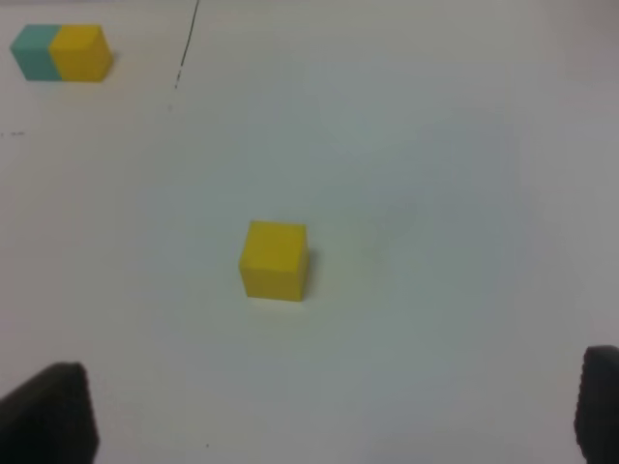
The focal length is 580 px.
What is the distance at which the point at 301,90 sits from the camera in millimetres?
522

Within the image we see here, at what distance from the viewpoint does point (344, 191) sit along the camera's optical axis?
44.2 centimetres

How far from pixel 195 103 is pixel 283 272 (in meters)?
0.231

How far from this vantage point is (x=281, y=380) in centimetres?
35.1

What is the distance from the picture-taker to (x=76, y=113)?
52.3 cm

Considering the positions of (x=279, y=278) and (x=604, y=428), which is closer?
(x=604, y=428)

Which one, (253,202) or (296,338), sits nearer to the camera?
(296,338)

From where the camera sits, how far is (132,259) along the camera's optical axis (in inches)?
16.38

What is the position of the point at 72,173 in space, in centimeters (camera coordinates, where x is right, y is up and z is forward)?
(-19.0, 5.0, 47.5)

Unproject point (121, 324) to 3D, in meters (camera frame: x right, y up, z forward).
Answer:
(-0.122, -0.058, 0.383)

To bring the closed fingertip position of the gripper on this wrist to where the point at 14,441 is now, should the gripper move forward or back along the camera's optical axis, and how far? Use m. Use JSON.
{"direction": "back", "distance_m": 0.028}

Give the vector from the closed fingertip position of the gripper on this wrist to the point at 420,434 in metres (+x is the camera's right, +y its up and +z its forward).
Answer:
(0.058, -0.080, 0.206)

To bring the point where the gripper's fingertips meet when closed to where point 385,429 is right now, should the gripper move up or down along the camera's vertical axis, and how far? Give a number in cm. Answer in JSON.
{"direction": "down", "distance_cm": 7.8}

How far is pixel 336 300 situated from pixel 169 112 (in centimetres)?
24.5

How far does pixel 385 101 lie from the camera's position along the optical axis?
0.504 m

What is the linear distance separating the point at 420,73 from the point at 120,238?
0.969ft

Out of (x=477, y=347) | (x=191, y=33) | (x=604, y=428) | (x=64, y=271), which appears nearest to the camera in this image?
(x=604, y=428)

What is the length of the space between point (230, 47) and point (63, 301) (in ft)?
0.980

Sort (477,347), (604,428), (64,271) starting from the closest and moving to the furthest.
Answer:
1. (604,428)
2. (477,347)
3. (64,271)

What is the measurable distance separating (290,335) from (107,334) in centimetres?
11.9

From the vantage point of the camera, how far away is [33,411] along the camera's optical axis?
3.83 inches

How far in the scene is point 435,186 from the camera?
1.442 ft

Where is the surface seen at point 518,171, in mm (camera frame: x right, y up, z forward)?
(159, 48, 442)

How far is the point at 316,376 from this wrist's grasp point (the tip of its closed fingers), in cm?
23.8

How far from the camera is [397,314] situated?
373 millimetres

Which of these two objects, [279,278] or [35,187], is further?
[35,187]

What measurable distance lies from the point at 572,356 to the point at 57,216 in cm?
37.0
